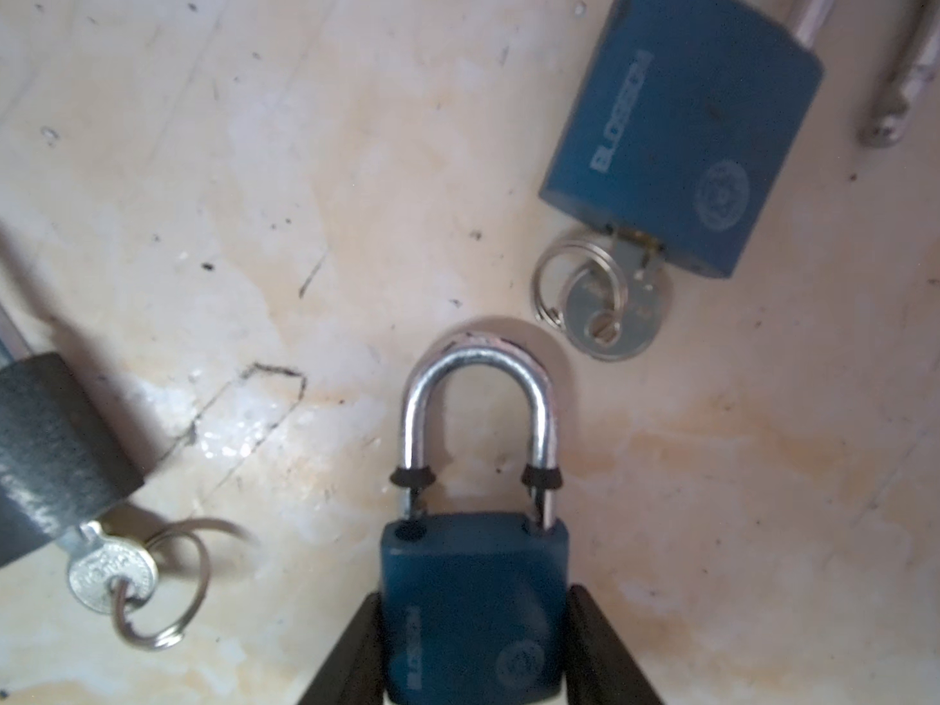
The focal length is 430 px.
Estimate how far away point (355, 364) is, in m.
0.09
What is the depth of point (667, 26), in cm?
6.7
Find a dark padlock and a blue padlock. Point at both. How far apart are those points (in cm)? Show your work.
Dark padlock: at (473, 572), depth ≈ 8.1 cm
Blue padlock: at (696, 93), depth ≈ 6.8 cm
Difference in the image plane ≈ 8.4 cm
Depth difference = 8.1 − 6.8 = 1.3 cm
Distance = √(difference in the image plane² + depth difference²) = √(8.4² + 1.3²) = 8.5 cm
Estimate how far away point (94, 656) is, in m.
0.10
